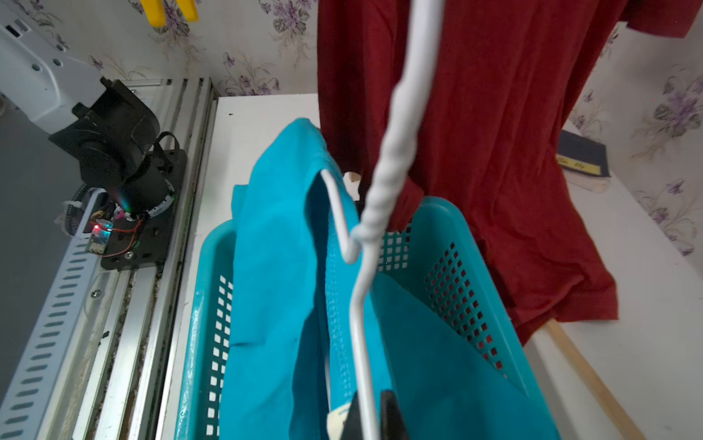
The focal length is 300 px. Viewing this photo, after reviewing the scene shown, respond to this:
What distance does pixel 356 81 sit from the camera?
9.28 inches

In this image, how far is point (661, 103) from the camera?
46.6 centimetres

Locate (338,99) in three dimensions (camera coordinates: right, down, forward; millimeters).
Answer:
(-9, -89, 246)

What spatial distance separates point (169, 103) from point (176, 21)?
0.432 ft

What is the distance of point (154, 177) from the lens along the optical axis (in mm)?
422

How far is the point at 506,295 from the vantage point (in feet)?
1.169

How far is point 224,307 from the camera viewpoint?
0.927 feet

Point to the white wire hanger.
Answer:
[360,342]

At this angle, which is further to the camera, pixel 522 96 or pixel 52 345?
pixel 52 345

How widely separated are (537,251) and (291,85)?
22.68 inches

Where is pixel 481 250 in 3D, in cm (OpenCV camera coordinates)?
(17.5, 3.9, 39.4)

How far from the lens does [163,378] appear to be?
0.328m

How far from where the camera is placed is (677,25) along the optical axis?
34.6 centimetres

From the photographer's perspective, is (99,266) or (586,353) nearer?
(586,353)

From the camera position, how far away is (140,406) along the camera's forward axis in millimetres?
310

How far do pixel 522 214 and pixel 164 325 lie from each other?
481 mm

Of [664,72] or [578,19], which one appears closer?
[578,19]

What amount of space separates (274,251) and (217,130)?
0.459 m
